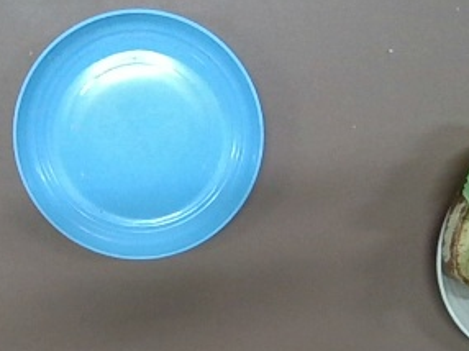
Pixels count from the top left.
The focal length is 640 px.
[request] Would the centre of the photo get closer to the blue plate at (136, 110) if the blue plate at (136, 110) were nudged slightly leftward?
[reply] no
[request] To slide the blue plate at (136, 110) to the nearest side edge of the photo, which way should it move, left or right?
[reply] left
